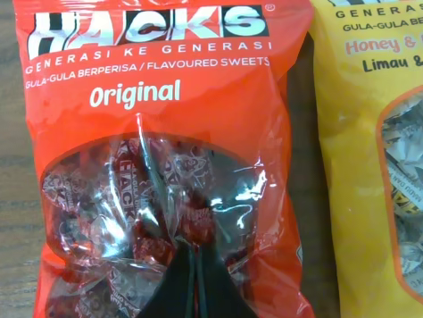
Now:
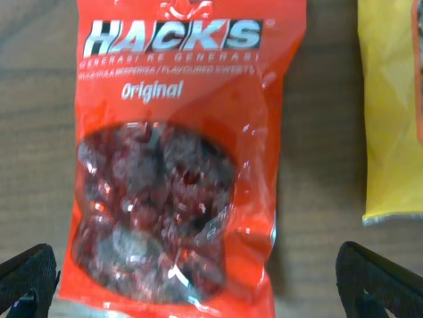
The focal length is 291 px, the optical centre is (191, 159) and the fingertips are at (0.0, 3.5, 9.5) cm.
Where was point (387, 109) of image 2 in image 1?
[360, 239]
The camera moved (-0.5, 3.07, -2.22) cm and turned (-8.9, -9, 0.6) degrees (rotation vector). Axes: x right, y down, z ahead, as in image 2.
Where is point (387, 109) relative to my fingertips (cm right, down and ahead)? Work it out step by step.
Match in image 1: (360, 239)
Lens distortion: small
Corrected for the turn = (360, 239) rotated by (8.9, 9, -0.6) degrees = (422, 196)
Disparity in y = 196 − 109 = 87 px
Pixels from centre = 196 − 159 = 37 px
Depth = (focal length × move down − pixels from centre × move ahead) / disparity = (291 × 3.07 − 37 × (-2.22)) / 87 = (893.37 − (-82.14)) / 87 = 975.51 / 87 = 11.2 cm
Right of the camera = (x − centre x) × depth / focal length = (387 − 191) × 11.2 / 291 = 7.5 cm
Down from the camera = (y − centre y) × depth / focal length = (109 − 159) × 11.2 / 291 = -1.9 cm
From the fingertips = (right, down, depth) − fingertips = (7.5, -1.9, 11.2) − (0.0, 3.5, 9.5) = (7.5, -5.4, 1.7) cm
Would closing now pinch that exact spot? no
